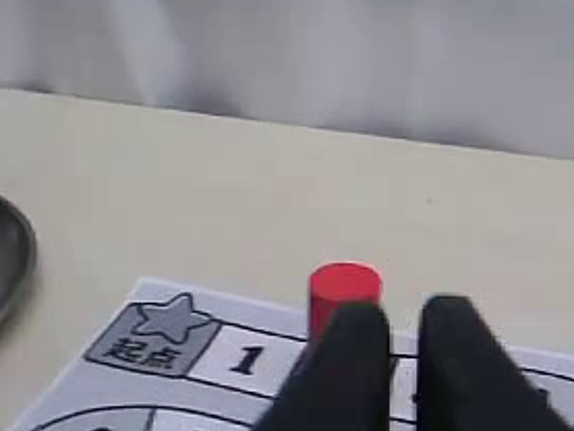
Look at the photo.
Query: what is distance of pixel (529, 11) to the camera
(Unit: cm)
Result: Roughly 66.7 cm from the viewpoint.
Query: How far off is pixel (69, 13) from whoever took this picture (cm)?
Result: Somewhere near 78.3 cm.
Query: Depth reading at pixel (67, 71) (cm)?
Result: I'd estimate 80.9 cm.
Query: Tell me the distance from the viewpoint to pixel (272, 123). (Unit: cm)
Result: It's 77.0 cm away.
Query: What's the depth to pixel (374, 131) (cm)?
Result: The depth is 74.9 cm.
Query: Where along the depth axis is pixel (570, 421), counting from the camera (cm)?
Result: Somewhere near 45.7 cm.
